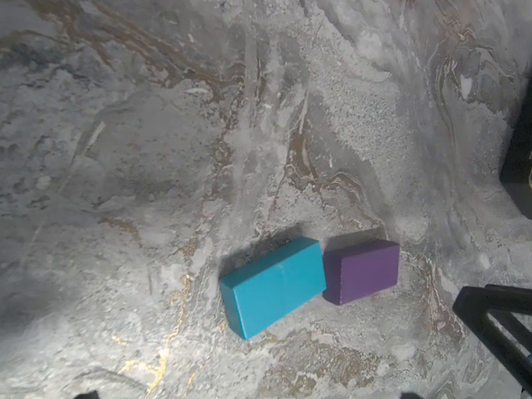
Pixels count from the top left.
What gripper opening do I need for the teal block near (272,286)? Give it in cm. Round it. It's about 3cm across.
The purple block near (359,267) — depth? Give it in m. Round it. 0.20m or so.
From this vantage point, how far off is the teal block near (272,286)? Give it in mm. I'd say 160mm.
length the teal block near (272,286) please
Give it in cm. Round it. Around 6cm, longest side.
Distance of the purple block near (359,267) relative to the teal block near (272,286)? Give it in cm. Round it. Somewhere around 7cm.
